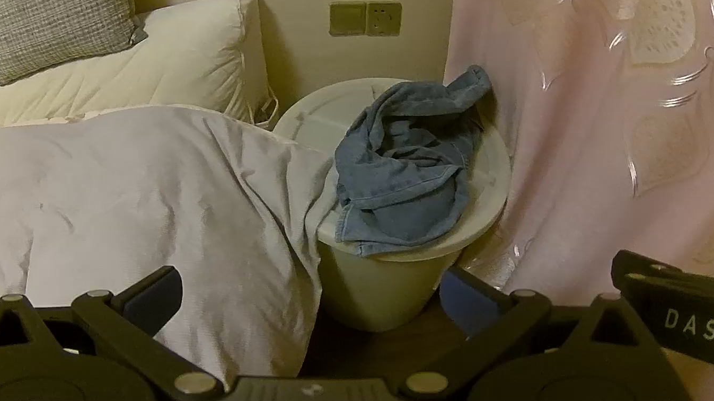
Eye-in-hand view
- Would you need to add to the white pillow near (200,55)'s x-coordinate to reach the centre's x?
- yes
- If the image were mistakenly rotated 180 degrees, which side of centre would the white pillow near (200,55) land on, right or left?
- right
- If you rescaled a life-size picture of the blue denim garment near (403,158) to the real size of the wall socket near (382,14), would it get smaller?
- yes
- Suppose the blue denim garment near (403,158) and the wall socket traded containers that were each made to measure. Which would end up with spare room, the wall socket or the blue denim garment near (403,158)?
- the wall socket
